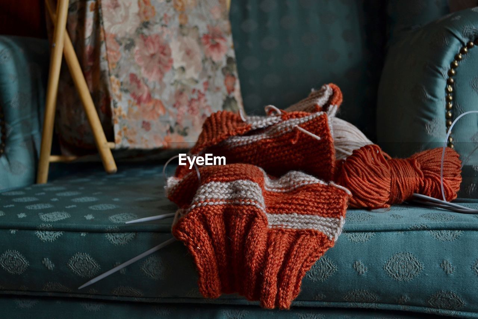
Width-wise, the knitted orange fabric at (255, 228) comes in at 223mm.
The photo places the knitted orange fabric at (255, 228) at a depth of 657mm.
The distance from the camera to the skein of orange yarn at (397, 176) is 754mm.
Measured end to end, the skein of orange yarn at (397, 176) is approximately 193mm.
